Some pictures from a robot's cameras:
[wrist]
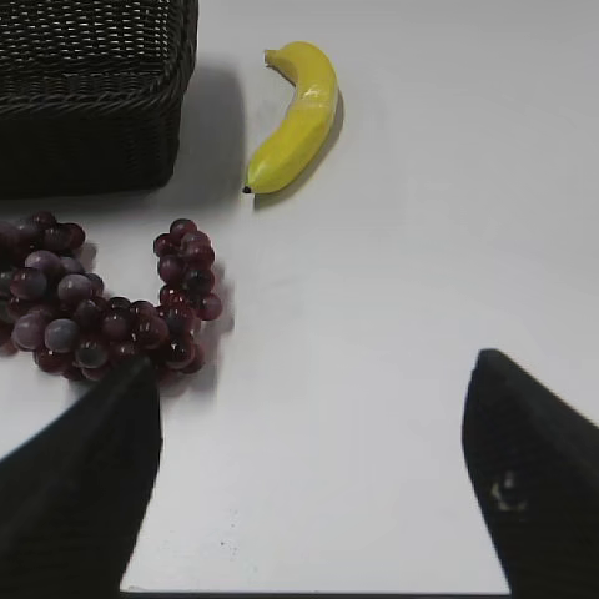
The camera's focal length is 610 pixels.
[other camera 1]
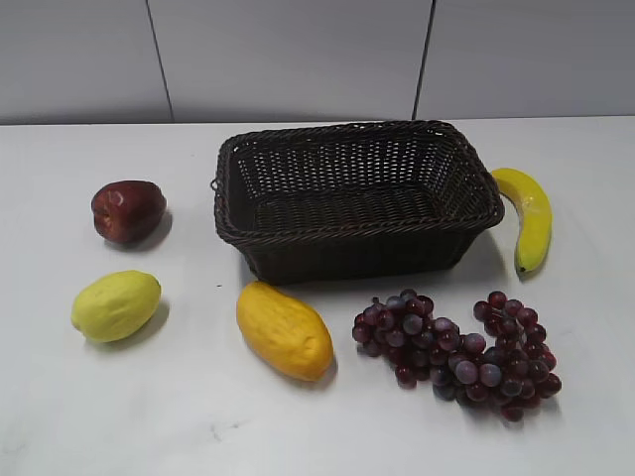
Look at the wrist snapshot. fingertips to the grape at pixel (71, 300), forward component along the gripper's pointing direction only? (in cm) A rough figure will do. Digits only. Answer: 21
